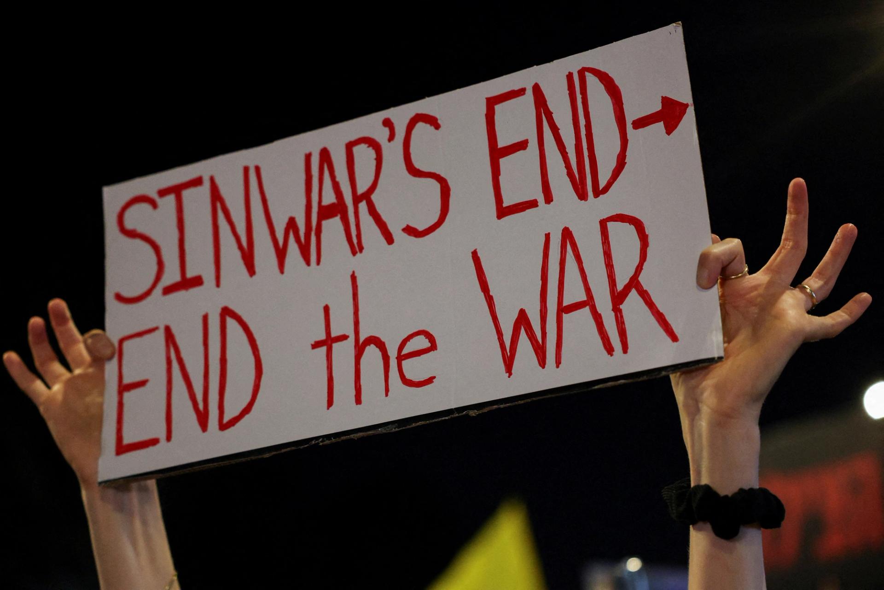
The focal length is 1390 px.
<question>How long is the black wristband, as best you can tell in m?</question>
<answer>0.083 m, roughly.</answer>
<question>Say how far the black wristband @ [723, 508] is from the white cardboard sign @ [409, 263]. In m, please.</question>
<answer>Somewhere around 0.285 m.</answer>
